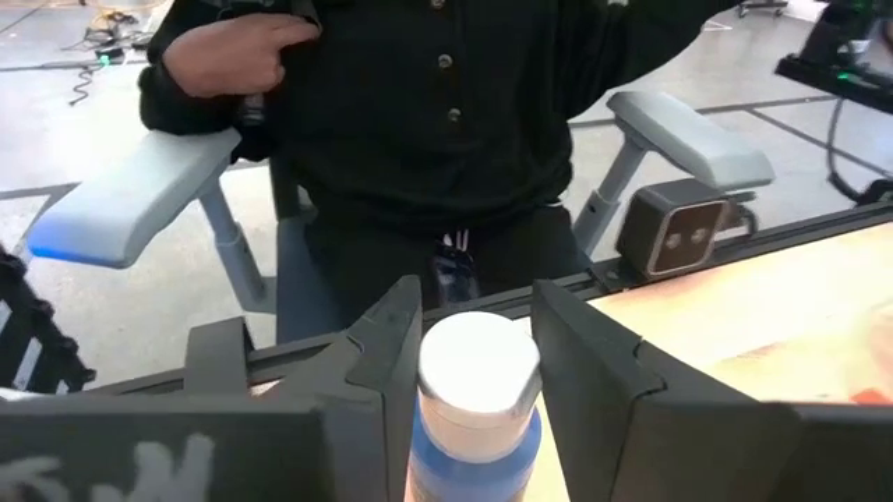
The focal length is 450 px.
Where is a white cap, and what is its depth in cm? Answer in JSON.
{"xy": [479, 357], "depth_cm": 9.6}
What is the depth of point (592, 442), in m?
0.074
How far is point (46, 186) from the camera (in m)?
1.785
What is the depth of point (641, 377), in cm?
6.4
